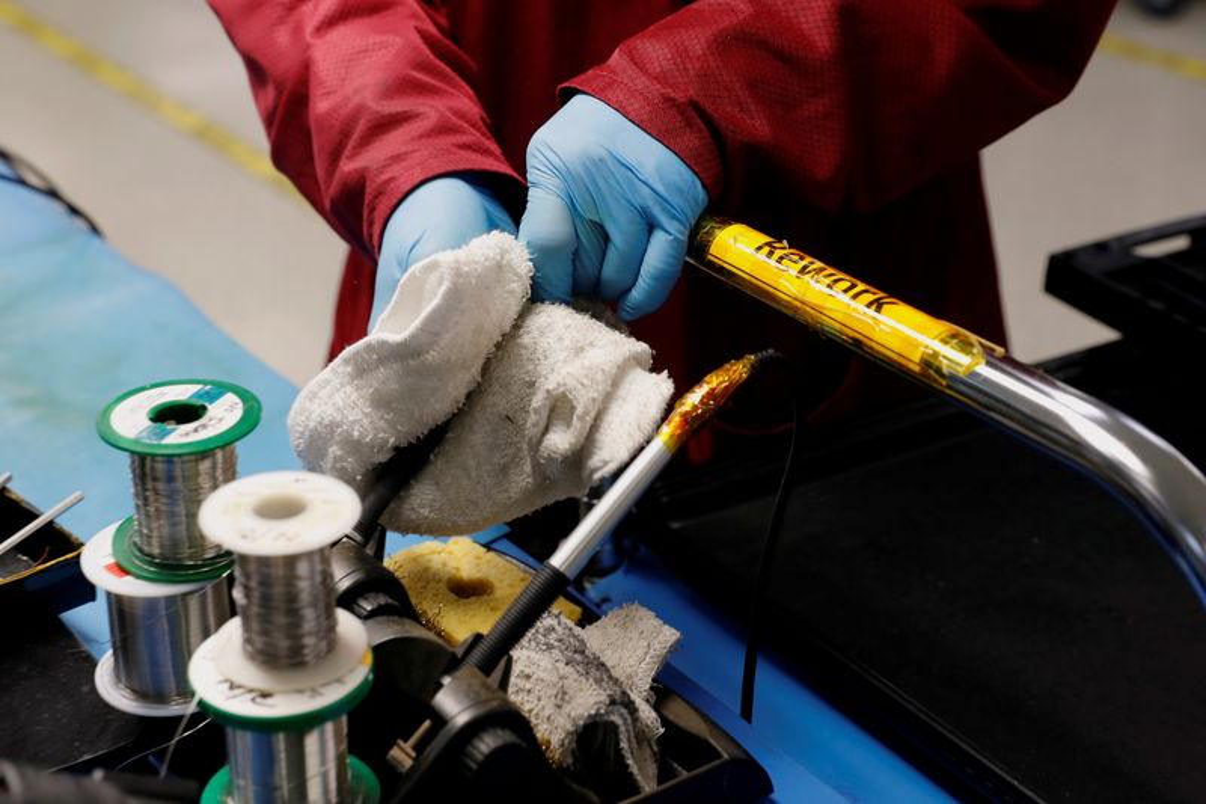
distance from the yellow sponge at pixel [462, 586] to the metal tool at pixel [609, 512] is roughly 14.7 centimetres
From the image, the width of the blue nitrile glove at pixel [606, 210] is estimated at 9.1 centimetres.
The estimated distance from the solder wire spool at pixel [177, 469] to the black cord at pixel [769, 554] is 28.6 centimetres.
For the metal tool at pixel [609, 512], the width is 1.1 centimetres.
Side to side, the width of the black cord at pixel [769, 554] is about 0.6 centimetres.
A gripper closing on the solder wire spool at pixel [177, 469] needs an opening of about 5.4 centimetres.
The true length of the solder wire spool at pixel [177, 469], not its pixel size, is 7.9 centimetres.
